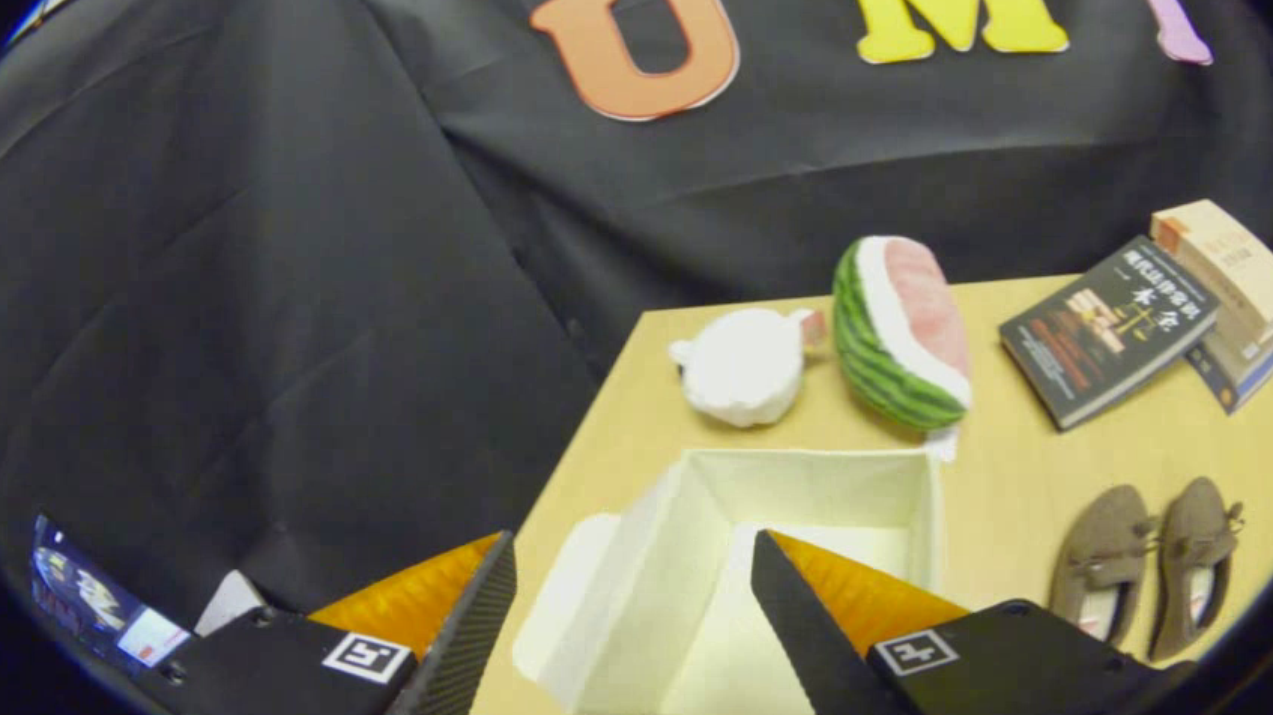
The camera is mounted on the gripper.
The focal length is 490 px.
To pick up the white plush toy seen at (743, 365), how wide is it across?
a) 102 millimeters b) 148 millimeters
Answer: b) 148 millimeters
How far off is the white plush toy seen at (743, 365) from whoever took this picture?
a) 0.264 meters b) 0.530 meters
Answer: b) 0.530 meters
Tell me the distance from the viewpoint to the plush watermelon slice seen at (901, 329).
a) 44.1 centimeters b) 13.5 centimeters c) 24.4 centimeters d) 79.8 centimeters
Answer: a) 44.1 centimeters
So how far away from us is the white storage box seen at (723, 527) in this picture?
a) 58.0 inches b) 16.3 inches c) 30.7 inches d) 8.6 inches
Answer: b) 16.3 inches
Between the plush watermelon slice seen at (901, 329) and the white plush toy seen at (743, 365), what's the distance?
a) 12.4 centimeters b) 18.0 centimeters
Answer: b) 18.0 centimeters
